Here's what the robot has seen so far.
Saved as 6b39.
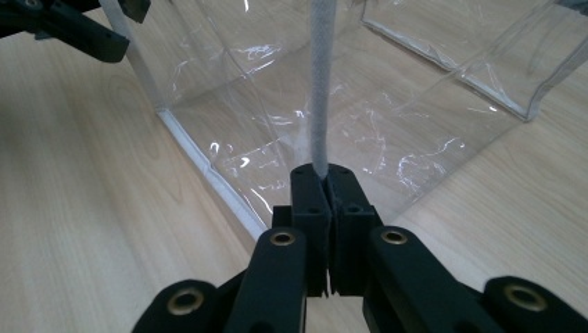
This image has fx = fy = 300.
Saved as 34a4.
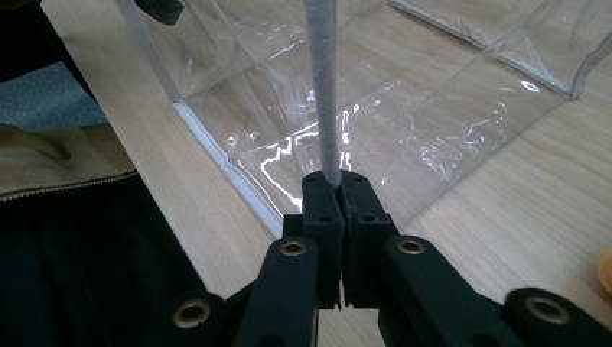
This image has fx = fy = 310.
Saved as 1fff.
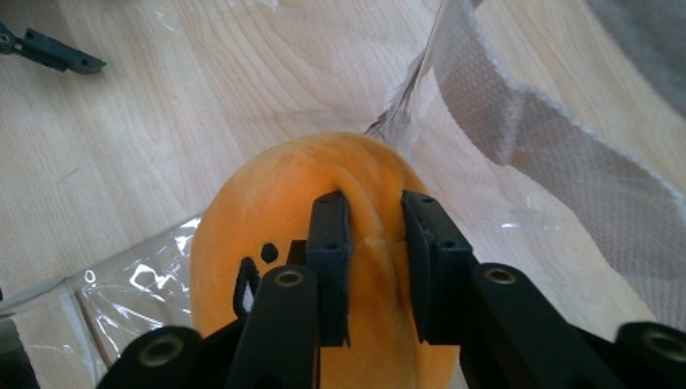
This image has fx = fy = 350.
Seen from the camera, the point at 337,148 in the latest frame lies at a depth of 13 cm.
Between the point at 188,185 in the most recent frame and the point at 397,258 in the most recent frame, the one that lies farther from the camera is the point at 188,185 in the most recent frame.
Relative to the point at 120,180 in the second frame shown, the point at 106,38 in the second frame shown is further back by 6 cm.
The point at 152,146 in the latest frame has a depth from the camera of 24 cm.
